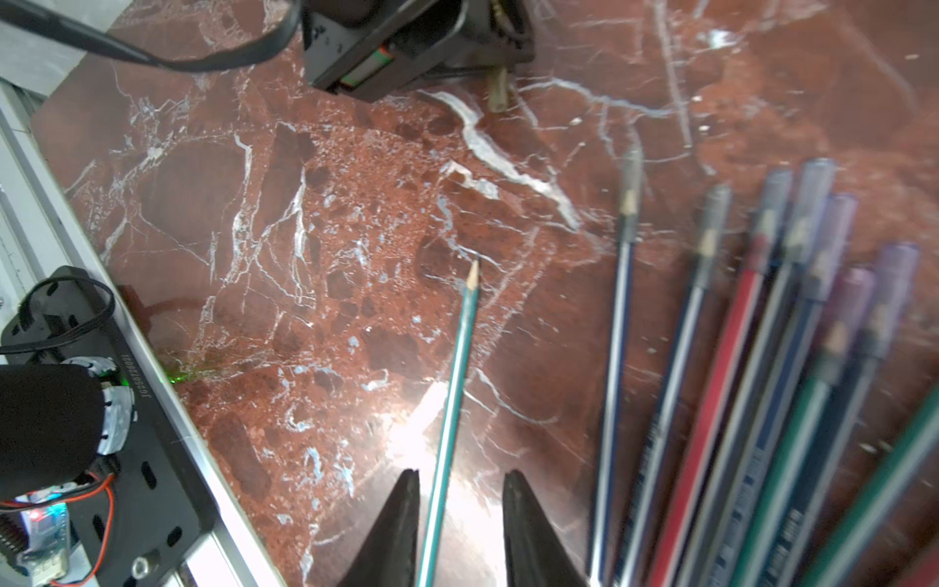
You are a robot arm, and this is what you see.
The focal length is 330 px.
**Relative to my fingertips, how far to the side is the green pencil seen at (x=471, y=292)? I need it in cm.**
0.4 centimetres to the right.

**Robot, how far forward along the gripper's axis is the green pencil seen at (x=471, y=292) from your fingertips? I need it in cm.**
~8.9 centimetres.

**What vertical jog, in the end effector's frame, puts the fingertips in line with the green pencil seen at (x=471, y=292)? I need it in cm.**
1.4 centimetres up.

